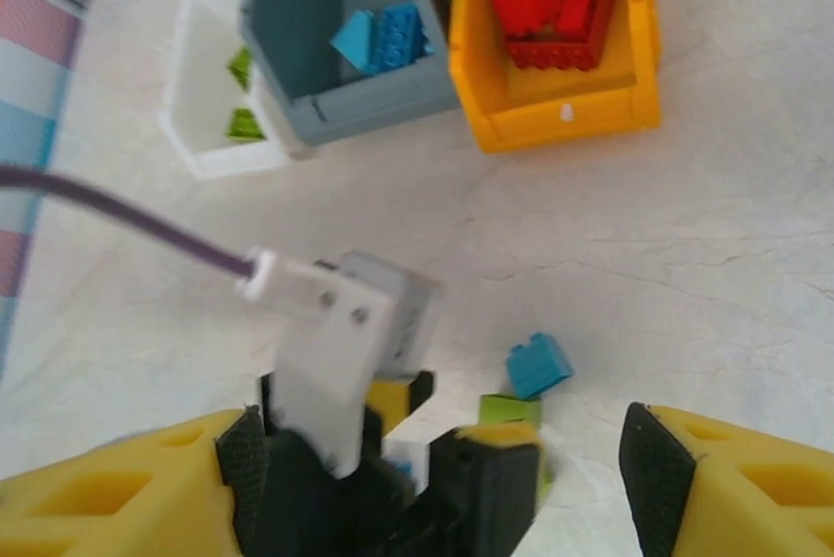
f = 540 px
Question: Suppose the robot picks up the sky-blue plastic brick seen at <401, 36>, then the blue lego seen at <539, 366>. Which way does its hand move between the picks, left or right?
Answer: right

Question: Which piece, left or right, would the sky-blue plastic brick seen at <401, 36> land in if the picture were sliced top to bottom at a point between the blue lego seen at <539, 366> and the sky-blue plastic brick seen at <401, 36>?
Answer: left

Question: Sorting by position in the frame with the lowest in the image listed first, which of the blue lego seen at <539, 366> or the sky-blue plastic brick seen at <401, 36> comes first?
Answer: the blue lego

